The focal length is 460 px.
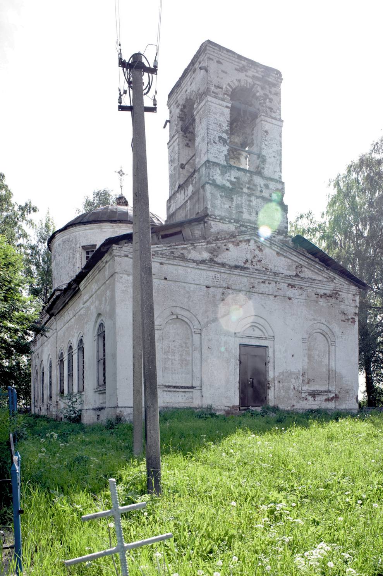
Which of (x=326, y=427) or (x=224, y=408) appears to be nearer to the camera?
(x=326, y=427)

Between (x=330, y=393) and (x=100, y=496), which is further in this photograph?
(x=330, y=393)

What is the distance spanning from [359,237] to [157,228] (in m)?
13.2

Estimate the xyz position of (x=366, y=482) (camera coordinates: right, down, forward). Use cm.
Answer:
(233, 259, 613)

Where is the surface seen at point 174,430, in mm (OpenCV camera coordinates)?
(-359, 2938, 9500)

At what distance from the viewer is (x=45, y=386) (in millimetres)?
24391

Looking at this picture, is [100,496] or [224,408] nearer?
[100,496]

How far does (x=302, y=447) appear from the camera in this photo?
7961mm

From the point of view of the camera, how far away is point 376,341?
22.5 m

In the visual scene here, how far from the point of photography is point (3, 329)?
1431 cm

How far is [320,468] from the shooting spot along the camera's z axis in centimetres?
655

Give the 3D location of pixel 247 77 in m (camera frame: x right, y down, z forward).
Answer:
(1.99, -7.52, 16.45)

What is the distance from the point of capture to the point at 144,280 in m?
5.93

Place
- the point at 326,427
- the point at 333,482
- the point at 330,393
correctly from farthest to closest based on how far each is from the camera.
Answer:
the point at 330,393
the point at 326,427
the point at 333,482

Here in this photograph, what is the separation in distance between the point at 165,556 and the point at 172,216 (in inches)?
587

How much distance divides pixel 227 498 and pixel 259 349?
9851mm

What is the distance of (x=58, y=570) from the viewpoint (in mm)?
3689

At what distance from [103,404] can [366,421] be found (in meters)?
7.40

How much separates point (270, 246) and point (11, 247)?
865 cm

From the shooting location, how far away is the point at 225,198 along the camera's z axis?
15.5 metres

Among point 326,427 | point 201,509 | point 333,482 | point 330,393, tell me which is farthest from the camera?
point 330,393

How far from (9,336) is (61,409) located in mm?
5108

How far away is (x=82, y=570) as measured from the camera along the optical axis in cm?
385
